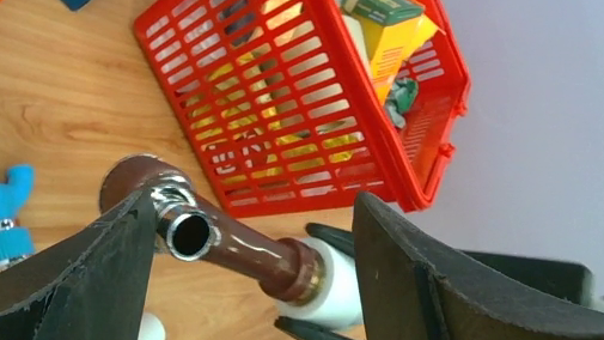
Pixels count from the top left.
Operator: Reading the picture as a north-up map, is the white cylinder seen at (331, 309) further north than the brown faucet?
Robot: no
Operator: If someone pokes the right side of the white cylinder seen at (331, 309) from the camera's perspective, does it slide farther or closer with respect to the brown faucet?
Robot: closer
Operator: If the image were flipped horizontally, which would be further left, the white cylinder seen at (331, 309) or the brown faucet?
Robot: the white cylinder
